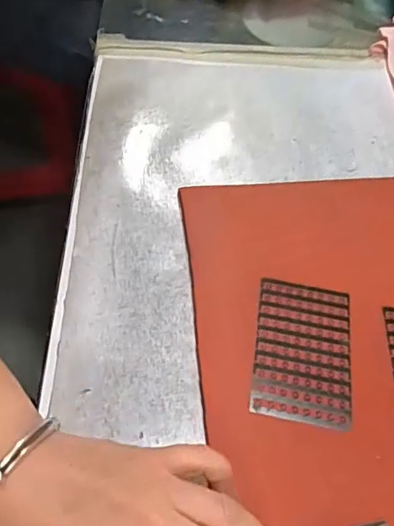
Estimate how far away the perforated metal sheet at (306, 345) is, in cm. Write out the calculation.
Endpoints: (299, 284), (300, 423)
Physical size ≈ 8.3 cm
Size in the image = √((300 − 299)² + (423 − 284)²) = 139 px
Focal length ≈ 510 px
Distance = focal length × physical size / size in the image = 510 × 8.3 / 139 = 30.5 cm
